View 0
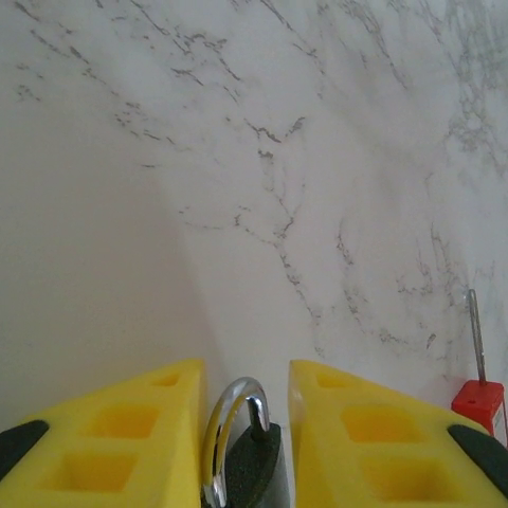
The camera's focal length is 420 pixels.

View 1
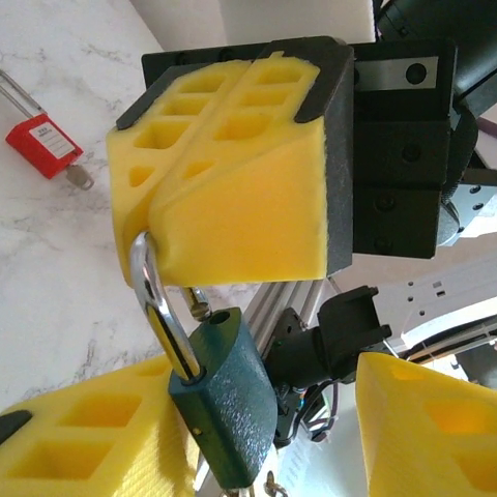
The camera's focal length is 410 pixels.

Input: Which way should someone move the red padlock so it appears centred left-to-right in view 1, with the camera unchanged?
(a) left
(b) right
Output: b
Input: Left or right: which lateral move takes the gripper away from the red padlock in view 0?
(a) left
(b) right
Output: a
